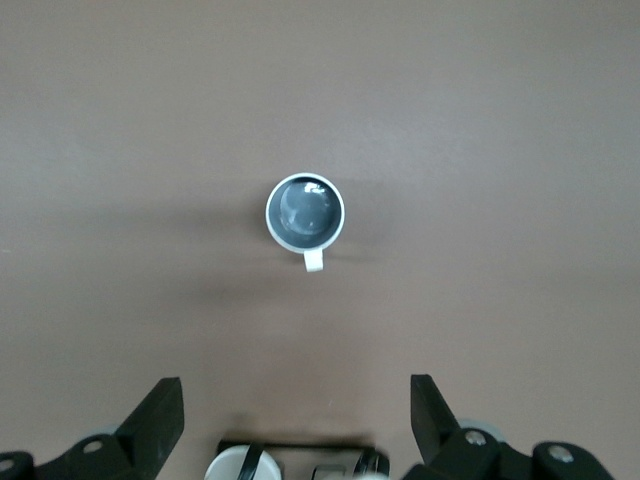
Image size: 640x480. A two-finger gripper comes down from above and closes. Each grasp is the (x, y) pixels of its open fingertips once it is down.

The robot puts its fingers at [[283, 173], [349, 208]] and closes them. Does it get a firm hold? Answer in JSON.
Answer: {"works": true}

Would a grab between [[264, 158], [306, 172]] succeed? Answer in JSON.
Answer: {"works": false, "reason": "finger_hits_object"}

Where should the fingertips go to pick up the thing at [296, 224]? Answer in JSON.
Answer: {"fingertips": [[262, 216], [339, 236]]}

